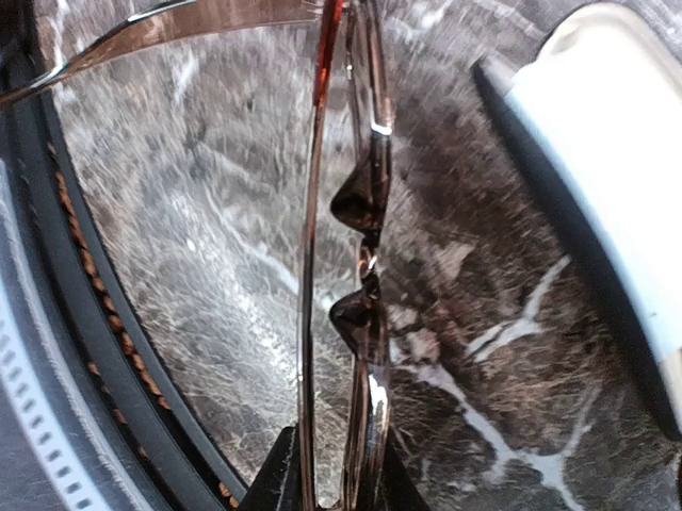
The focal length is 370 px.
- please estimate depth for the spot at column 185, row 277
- 14.8 cm.
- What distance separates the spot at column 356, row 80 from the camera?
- 14.8 cm.
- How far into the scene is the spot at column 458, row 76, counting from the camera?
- 14.2 cm.
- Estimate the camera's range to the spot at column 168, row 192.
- 15.4 cm.
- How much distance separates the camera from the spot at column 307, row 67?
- 15.2 cm.
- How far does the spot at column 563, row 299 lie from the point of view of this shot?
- 12.7 cm.
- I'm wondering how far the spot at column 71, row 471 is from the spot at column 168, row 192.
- 16.6 cm.
